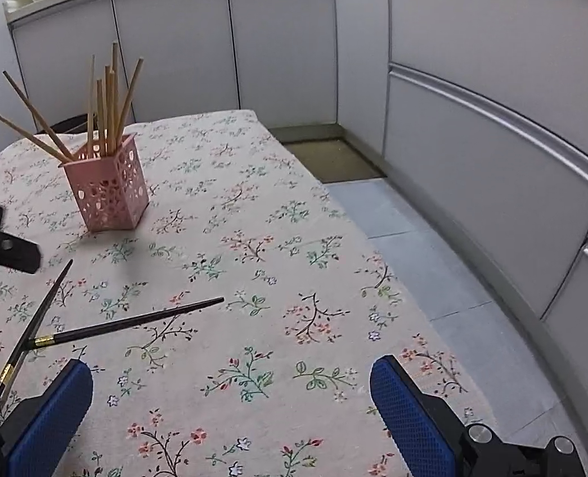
From the lens, the pink perforated holder located at column 107, row 186 is about 345 millimetres away.
The depth of the point at column 398, row 162 exceeds that of the tiled floor strip located at column 407, row 244 by 146 millimetres.
The vector from the point at column 63, row 194 to the pink perforated holder located at column 107, row 186 has a length of 194 millimetres.
Between the floral tablecloth located at column 238, row 401 and the point at column 412, row 222, the one lying at greater depth is the point at column 412, row 222.
The z-distance from the camera to the point at column 110, row 85 is 246 millimetres.
Of the two, the point at column 185, row 373 and the point at column 317, row 316, the one nearest the camera is the point at column 185, row 373.
Seen from the camera, the point at column 63, row 194 lies further off than the point at column 185, row 344 by about 212 millimetres.
